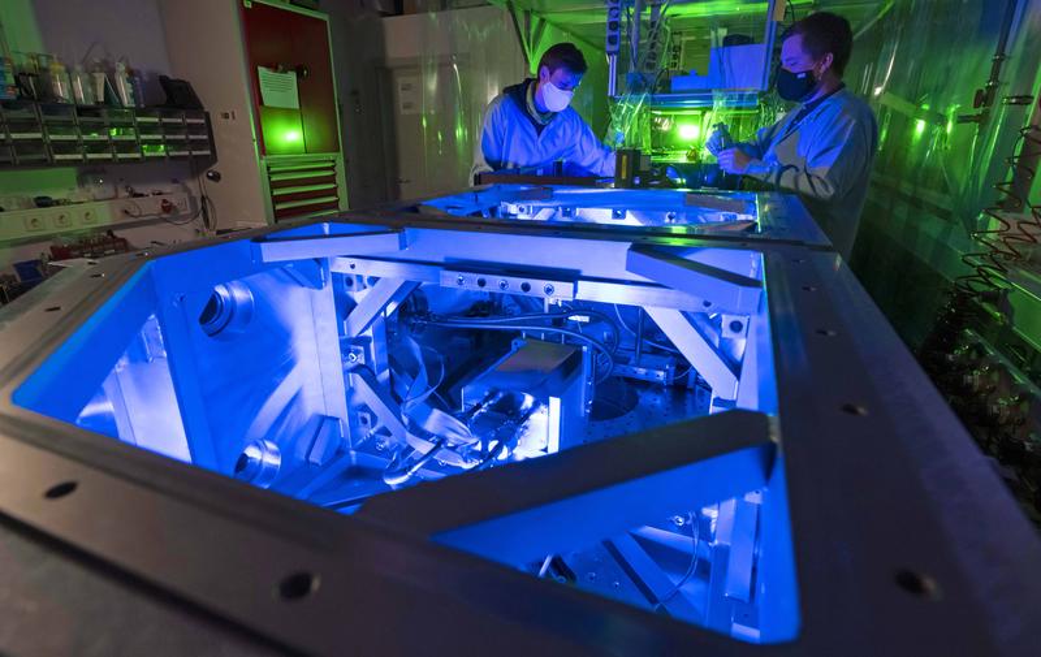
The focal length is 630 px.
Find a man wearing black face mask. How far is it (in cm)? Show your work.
Position in the image: (813, 132)
Edges: (811, 17), (845, 256)
Apparent span = sqrt((845 - 811)**2 + (256 - 17)**2) = 241 px
Physical span ~ 86.2 cm
Depth = focal length * physical span / apparent span = 630 * 86.2 / 241 = 225.3 cm
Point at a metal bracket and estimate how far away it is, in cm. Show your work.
Position in the image: (329, 246)
Edges: (255, 251), (405, 240)
Apparent span = sqrt((405 - 255)**2 + (251 - 240)**2) = 150 px
Physical span ~ 31.1 cm
Depth = focal length * physical span / apparent span = 630 * 31.1 / 150 = 130.6 cm
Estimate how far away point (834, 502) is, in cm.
56.9
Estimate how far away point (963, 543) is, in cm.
53.4
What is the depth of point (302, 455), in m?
1.524
